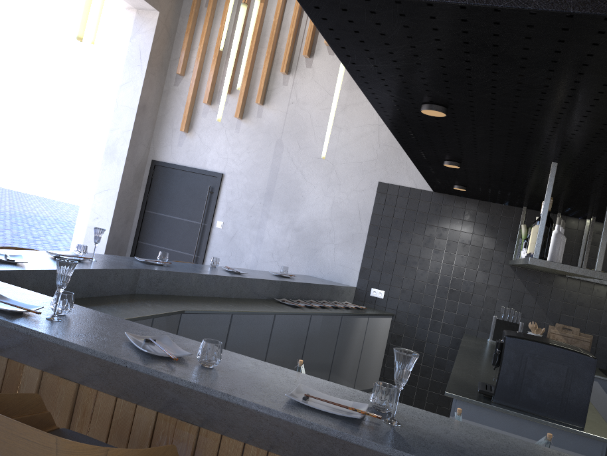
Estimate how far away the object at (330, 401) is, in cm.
185.4
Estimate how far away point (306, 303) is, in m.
5.486
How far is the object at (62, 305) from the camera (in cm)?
233.2
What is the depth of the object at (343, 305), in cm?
602.4
